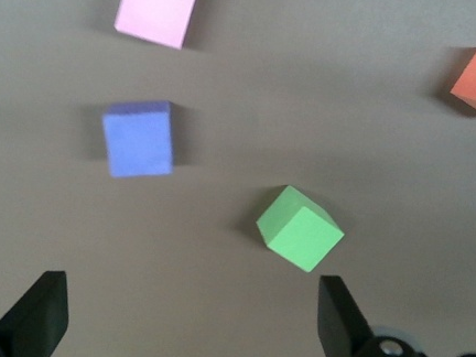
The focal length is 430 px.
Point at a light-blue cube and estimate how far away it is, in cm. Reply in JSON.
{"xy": [137, 127], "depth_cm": 40.2}
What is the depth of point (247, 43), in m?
0.454
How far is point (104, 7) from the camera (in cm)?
43.1
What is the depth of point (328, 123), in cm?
48.8
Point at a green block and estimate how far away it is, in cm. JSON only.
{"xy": [296, 228], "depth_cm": 44.9}
